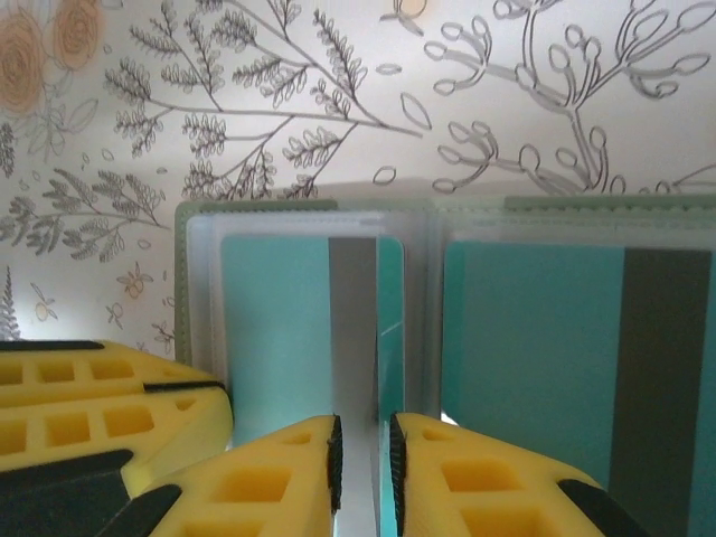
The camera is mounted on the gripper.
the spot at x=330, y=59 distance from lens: 11.6 centimetres
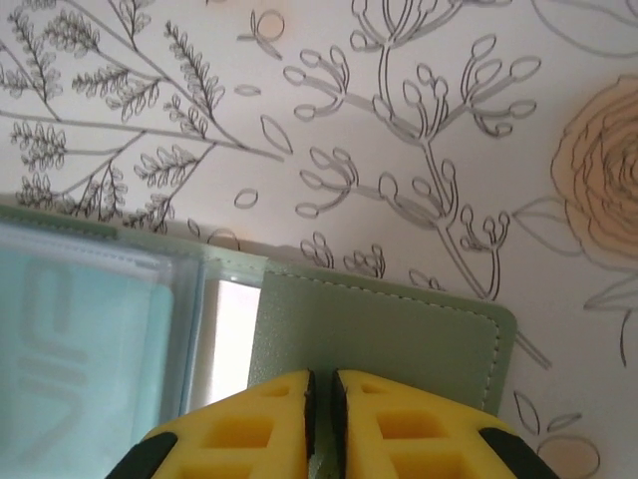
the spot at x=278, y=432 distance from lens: 6.3 centimetres
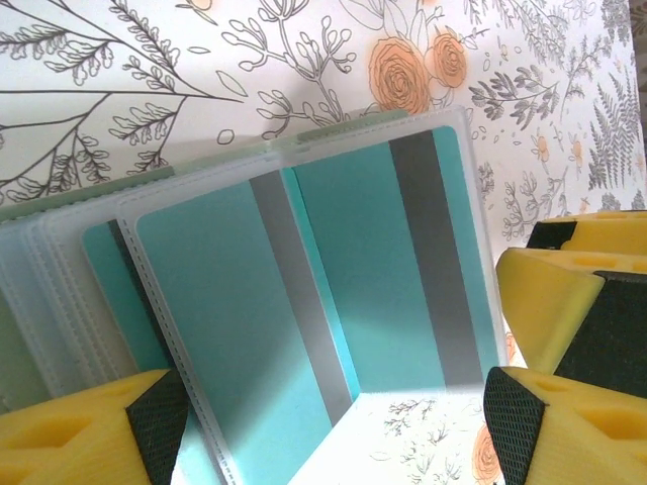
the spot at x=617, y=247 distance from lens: 15.3 centimetres
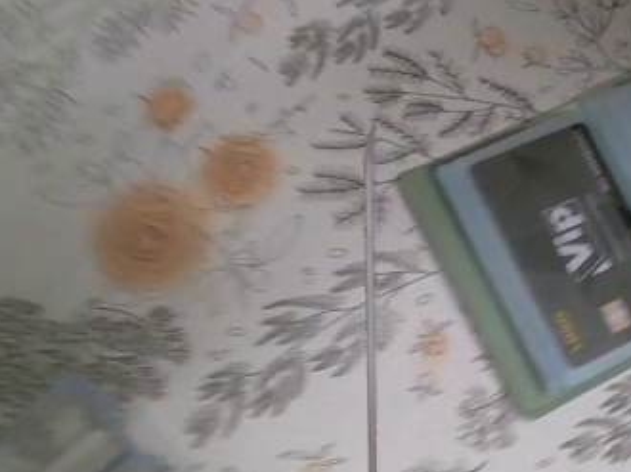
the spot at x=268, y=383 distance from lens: 26.5 centimetres
